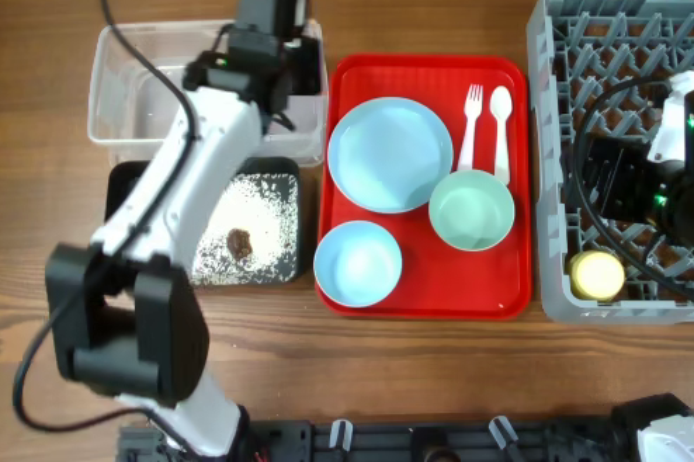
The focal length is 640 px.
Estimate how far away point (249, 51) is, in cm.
61.4
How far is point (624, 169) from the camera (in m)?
0.540
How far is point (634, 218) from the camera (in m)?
0.558
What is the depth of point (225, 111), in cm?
53.5
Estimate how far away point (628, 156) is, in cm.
53.7
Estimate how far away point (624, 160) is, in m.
0.537
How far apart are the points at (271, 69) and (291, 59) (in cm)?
10.9
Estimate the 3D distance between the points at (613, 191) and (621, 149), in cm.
3.7
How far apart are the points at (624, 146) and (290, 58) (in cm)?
35.8
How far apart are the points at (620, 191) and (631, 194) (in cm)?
1.2
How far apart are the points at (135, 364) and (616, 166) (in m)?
0.406
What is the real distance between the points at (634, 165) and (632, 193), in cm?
2.5
